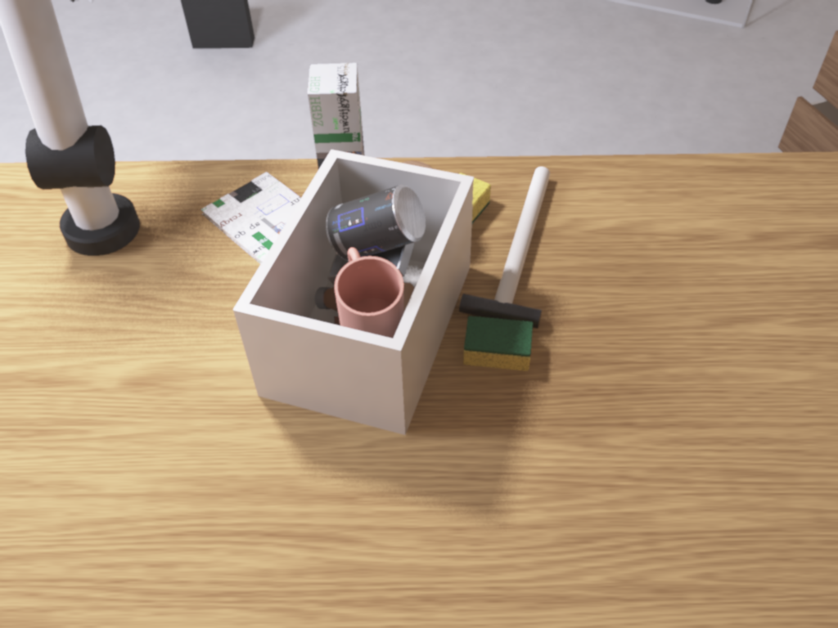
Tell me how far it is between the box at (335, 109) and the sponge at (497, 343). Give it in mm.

411 millimetres

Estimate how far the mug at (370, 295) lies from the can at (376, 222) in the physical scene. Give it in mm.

91 millimetres

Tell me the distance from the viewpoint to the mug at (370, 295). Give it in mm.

1019 millimetres

